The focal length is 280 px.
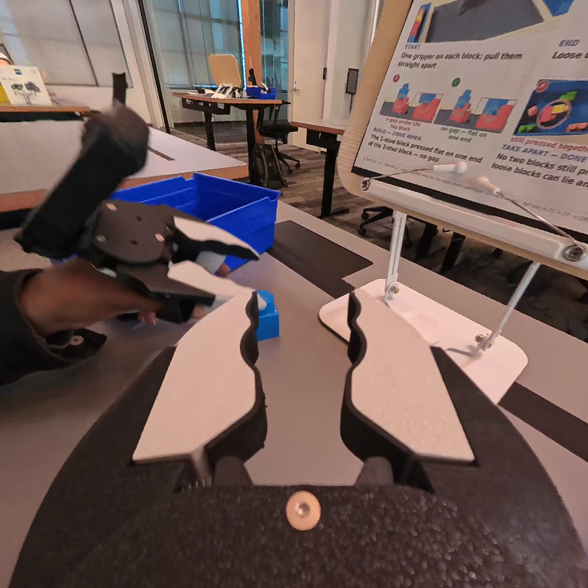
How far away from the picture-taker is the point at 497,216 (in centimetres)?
23.3

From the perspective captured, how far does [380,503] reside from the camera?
0.156 feet

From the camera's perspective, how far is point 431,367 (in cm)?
8.2

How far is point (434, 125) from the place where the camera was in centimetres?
27.1

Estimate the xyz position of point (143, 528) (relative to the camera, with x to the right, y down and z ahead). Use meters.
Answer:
(-0.025, 0.039, 0.046)

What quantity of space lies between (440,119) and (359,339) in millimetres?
270

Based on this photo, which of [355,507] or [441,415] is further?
[441,415]

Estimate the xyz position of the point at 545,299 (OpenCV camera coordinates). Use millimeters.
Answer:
(1530, 37, 1668)

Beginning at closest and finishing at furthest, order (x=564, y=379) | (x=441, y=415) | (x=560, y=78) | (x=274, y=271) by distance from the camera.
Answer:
(x=441, y=415) < (x=560, y=78) < (x=564, y=379) < (x=274, y=271)

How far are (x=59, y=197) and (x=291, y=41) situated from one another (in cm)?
638.3

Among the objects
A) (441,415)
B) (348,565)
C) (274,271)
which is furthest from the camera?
(274,271)

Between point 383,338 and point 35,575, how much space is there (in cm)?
9.2

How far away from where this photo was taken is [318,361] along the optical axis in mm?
323

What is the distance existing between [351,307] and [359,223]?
2.653m

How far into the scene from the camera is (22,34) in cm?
509.3

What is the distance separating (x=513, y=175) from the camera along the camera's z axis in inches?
8.87

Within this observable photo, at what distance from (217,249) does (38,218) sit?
13.6 centimetres

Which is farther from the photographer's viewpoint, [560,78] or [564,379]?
[564,379]

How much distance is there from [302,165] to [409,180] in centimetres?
451.4

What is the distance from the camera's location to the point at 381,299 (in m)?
0.417

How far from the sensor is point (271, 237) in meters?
0.542

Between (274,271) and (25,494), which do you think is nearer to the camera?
(25,494)

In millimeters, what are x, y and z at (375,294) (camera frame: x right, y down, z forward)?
(126, 2, 431)
